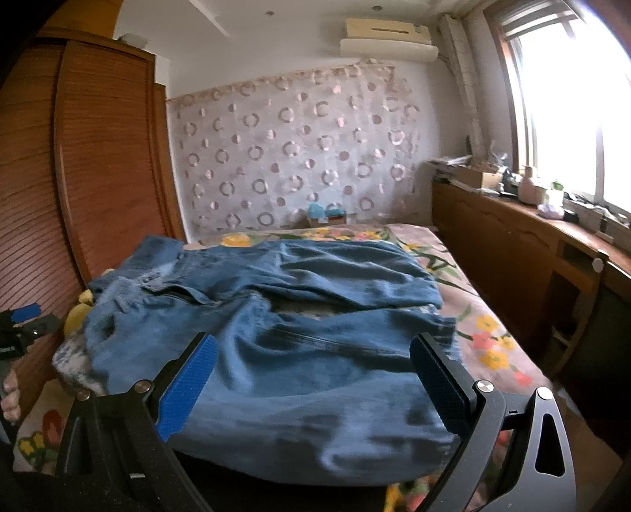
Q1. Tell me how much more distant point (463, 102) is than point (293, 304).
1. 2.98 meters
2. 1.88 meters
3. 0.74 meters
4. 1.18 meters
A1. 4. 1.18 meters

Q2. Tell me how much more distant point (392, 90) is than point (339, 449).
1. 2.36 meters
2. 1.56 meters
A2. 2. 1.56 meters

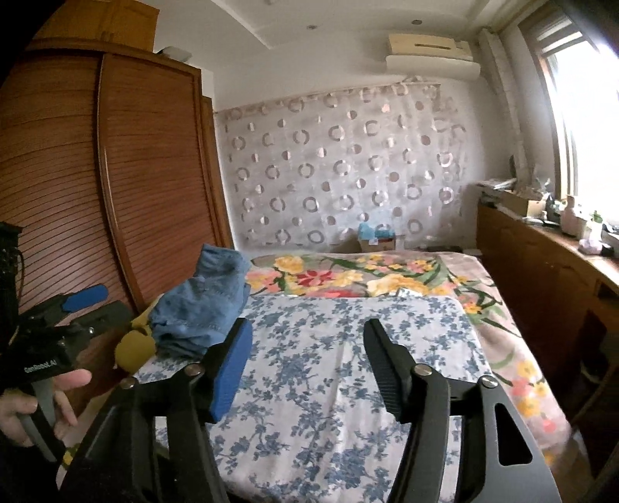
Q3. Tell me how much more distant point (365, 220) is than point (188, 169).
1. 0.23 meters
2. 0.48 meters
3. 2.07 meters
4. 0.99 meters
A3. 4. 0.99 meters

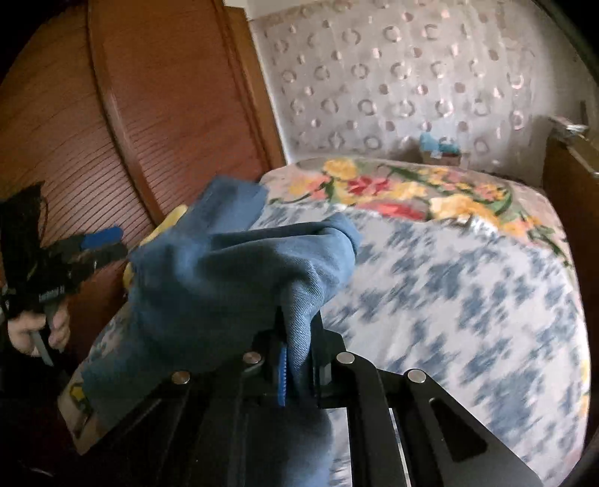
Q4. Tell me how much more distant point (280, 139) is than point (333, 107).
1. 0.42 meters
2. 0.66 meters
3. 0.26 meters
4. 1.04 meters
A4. 1. 0.42 meters

